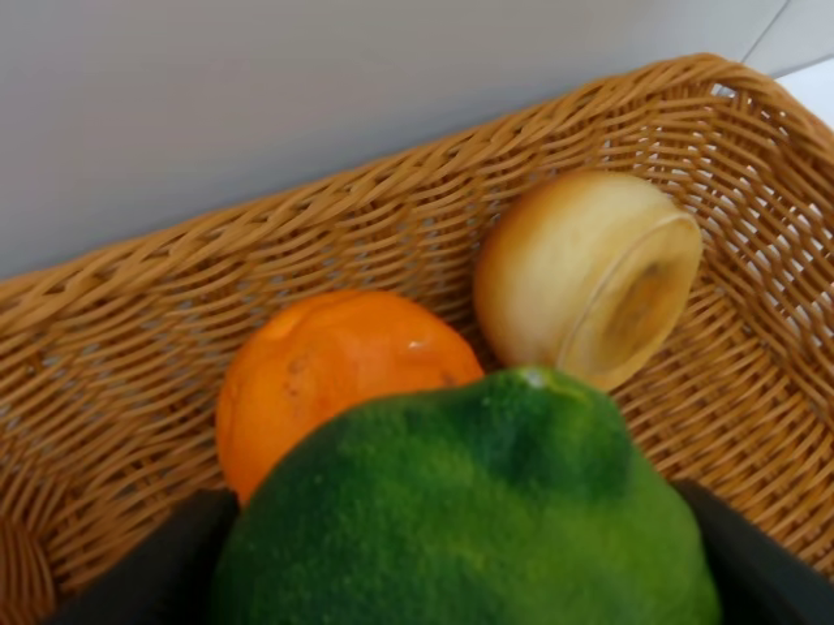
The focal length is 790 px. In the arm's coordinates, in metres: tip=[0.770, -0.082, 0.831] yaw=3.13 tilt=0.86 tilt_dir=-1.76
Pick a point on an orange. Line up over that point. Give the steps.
Orange: pixel (332, 371)
Going straight down, the gripper lands at: (445, 510)
Error right in the image ≈ -0.013 m
Error up in the image ≈ 0.043 m
Image right, in the arm's axes = (cos(yaw), sin(yaw)) = (cos(3.13), sin(3.13)) = (-1.000, 0.012)
Image up, in the arm's axes = (-sin(yaw), cos(yaw)) = (-0.012, -1.000)
Move = error right * image right + error up * image up = -0.013 * (-1.000, 0.012) + 0.043 * (-0.012, -1.000) = (0.012, -0.043) m
New position = tip + move = (0.770, -0.082) + (0.012, -0.043) = (0.782, -0.125) m
Length of the move = sqrt(0.012^2 + (-0.043)^2) = 0.045 m
Lined up already (within 0.02 m)? 0.045 >= 0.02, so no
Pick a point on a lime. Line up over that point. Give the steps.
Lime: pixel (469, 522)
Going straight down, the gripper lands at: (445, 510)
Error right in the image ≈ -0.008 m (as if seen from straight overhead; perspective puts the point's pixel right of the landing spot)
Error up in the image ≈ -0.011 m
Image right, in the arm's axes = (cos(yaw), sin(yaw)) = (cos(3.13), sin(3.13)) = (-1.000, 0.012)
Image up, in the arm's axes = (-sin(yaw), cos(yaw)) = (-0.012, -1.000)
Move = error right * image right + error up * image up = -0.008 * (-1.000, 0.012) + (-0.011) * (-0.012, -1.000) = (0.008, 0.011) m
New position = tip + move = (0.770, -0.082) + (0.008, 0.011) = (0.778, -0.071) m
Length of the move = sqrt(0.008^2 + 0.011^2) = 0.014 m
Lined up already (within 0.02 m)? 0.014 < 0.02, so yes
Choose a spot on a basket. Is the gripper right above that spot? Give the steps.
Basket: pixel (119, 327)
Going straight down, the gripper lands at: (445, 510)
Error right in the image ≈ -0.067 m
Error up in the image ≈ 0.059 m
Image right, in the arm's axes = (cos(yaw), sin(yaw)) = (cos(3.13), sin(3.13)) = (-1.000, 0.012)
Image up, in the arm's axes = (-sin(yaw), cos(yaw)) = (-0.012, -1.000)
Move = error right * image right + error up * image up = -0.067 * (-1.000, 0.012) + 0.059 * (-0.012, -1.000) = (0.066, -0.060) m
New position = tip + move = (0.770, -0.082) + (0.066, -0.060) = (0.836, -0.142) m
Length of the move = sqrt(0.066^2 + (-0.060)^2) = 0.089 m
Lined up (within 0.02 m)? 0.089 >= 0.02, so no
